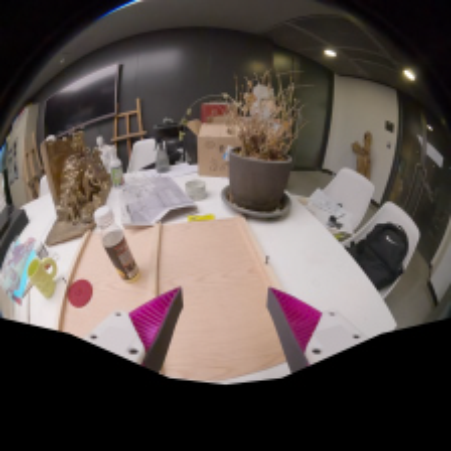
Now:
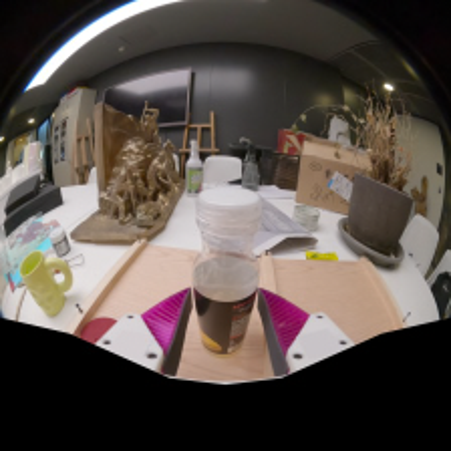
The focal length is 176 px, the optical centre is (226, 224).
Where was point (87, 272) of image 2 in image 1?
[62, 261]
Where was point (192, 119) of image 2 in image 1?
[120, 109]
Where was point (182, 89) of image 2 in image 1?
[110, 84]
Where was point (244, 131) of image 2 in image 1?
[169, 109]
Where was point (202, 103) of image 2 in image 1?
[130, 91]
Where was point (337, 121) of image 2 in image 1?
[261, 88]
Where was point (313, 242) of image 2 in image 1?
[198, 208]
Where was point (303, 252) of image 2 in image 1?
[186, 217]
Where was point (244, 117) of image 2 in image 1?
[168, 97]
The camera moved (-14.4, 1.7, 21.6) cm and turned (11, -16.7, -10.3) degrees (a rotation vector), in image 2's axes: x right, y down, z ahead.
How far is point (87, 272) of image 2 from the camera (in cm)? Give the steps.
Match in image 1: (62, 261)
Lens distortion: too large to triangulate
Estimated depth ≈ 26.6 cm
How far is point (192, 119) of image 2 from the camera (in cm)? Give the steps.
Match in image 1: (120, 109)
Lens distortion: too large to triangulate
Estimated depth ≈ 200.5 cm
